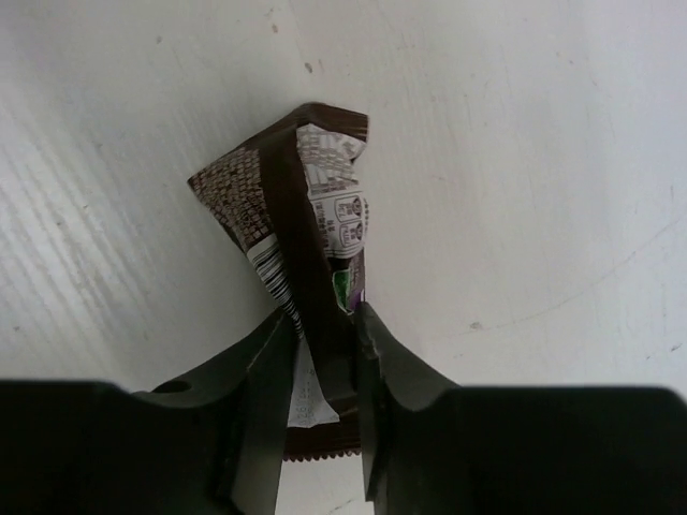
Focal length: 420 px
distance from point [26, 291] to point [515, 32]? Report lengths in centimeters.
18.7 cm
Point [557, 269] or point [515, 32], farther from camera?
point [557, 269]
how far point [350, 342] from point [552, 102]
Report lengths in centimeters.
12.3 cm
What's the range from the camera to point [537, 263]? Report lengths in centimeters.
18.2 cm
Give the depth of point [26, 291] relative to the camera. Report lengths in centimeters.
12.9 cm
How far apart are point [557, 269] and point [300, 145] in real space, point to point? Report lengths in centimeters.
13.1 cm
